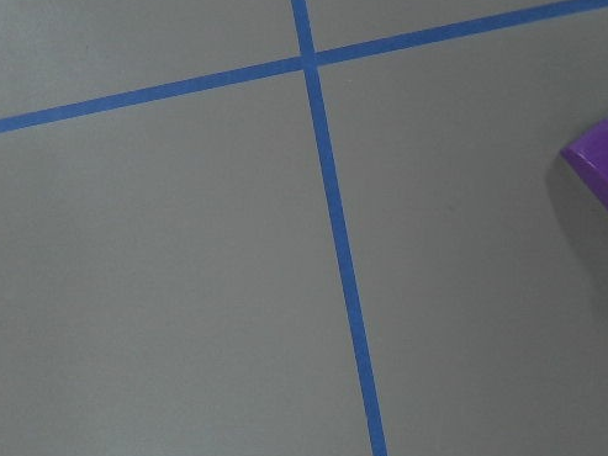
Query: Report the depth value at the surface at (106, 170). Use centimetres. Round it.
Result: 42 centimetres
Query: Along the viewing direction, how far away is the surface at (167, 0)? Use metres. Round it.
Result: 0.42 metres
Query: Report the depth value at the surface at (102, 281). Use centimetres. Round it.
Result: 42 centimetres
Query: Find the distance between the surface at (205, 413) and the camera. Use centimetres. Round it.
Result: 41 centimetres
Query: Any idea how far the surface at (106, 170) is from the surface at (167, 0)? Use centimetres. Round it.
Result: 13 centimetres
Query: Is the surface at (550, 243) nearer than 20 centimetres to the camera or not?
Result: no
